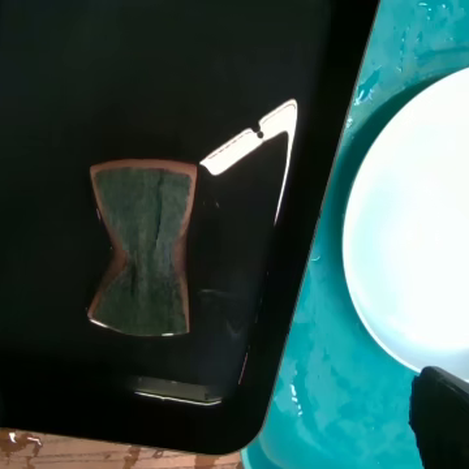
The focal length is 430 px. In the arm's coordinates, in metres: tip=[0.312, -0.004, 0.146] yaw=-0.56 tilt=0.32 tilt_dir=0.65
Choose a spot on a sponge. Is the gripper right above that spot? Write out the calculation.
Sponge: pixel (143, 248)
Going straight down, the gripper lands at: (176, 261)
Error right in the image ≈ -0.016 m
Error up in the image ≈ 0.007 m
Image right, in the arm's axes = (cos(yaw), sin(yaw)) = (cos(-0.56), sin(-0.56)) = (0.847, -0.531)
Image up, in the arm's axes = (-sin(yaw), cos(yaw)) = (0.531, 0.847)
Move = error right × image right + error up × image up = -0.016 × (0.847, -0.531) + 0.007 × (0.531, 0.847) = (-0.010, 0.014) m
Goal = tip + move = (0.312, -0.004) + (-0.010, 0.014) = (0.302, 0.010) m
Distance to move = √((-0.010)² + 0.014²) = 0.017 m
Lined up (within 0.02 m)? 0.017 < 0.02, so yes
